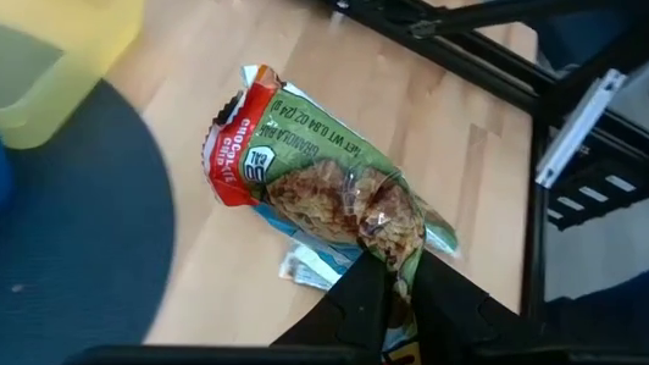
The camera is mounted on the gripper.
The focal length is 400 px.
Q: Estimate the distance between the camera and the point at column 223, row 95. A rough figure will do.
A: 400 millimeters
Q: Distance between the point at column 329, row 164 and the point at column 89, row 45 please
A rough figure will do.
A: 312 millimeters
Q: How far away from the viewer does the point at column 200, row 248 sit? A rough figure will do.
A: 332 millimeters
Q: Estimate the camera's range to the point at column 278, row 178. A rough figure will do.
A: 98 millimeters
